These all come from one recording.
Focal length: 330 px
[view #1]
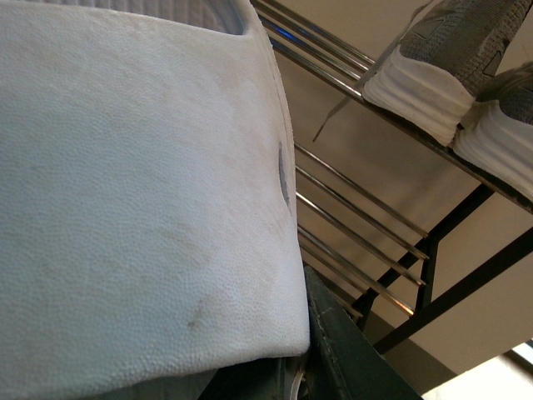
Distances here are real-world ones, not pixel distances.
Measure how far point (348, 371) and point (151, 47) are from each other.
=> About 0.072 m apart.
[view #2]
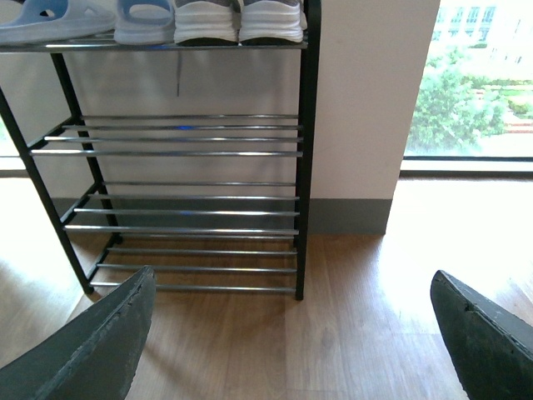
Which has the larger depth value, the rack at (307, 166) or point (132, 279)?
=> Probably the rack at (307, 166).
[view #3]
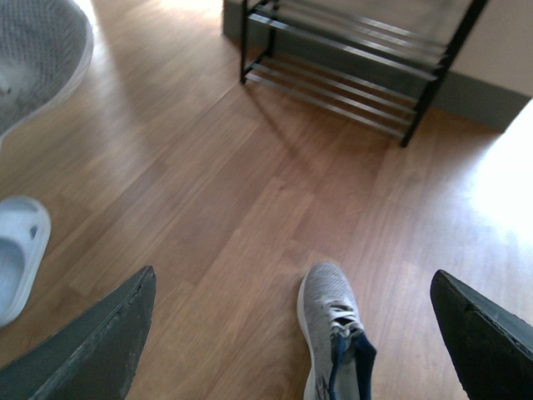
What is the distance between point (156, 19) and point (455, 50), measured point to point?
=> Just about 0.945 m.
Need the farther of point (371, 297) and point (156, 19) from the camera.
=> The more distant is point (156, 19).
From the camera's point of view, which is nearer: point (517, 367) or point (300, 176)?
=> Going with point (517, 367).
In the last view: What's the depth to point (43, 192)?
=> 0.655 m, roughly.
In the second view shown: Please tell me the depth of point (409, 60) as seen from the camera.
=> Somewhere near 0.671 m.
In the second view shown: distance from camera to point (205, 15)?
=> Estimated at 0.426 m.
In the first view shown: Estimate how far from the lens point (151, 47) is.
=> 0.064 m from the camera.
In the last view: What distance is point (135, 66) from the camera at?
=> 0.937 m or so.
